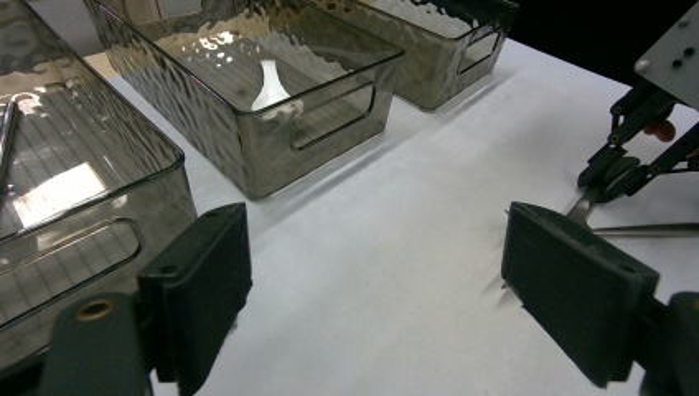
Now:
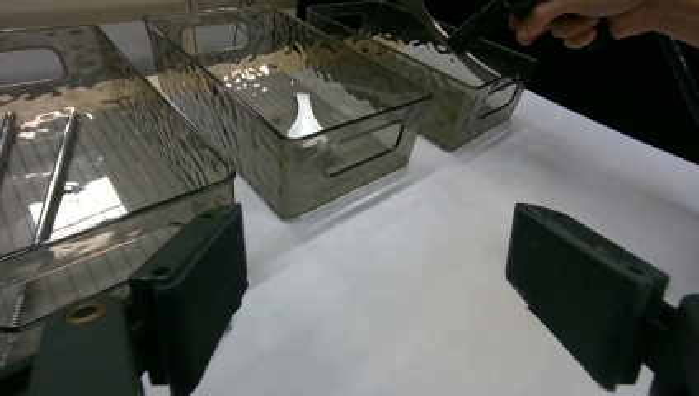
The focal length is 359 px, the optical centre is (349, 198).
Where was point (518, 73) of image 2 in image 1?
[498, 20]
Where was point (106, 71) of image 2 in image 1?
[42, 51]
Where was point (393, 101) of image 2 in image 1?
[364, 61]
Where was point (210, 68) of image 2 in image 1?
[163, 39]
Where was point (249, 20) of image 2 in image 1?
out of view
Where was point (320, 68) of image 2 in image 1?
[285, 30]
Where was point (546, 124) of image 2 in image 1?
[530, 75]
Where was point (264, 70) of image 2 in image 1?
[226, 37]
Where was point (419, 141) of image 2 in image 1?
[395, 102]
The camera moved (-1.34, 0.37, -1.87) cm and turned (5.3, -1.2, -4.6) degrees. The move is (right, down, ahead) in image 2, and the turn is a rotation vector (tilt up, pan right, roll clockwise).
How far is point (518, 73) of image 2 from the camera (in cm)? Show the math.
Same point in image 1: (498, 20)
Lens distortion: small
With the camera's turn undone = (498, 20) rotated by (-5.3, 1.2, 4.6) degrees = (513, 70)
Disparity in x = 513 - 518 = -5 px, too small to triangulate
Depth ≈ 39.9 cm
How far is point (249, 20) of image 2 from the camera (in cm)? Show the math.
Same point in image 1: out of view, so can't triangulate
Depth ≈ 43.0 cm
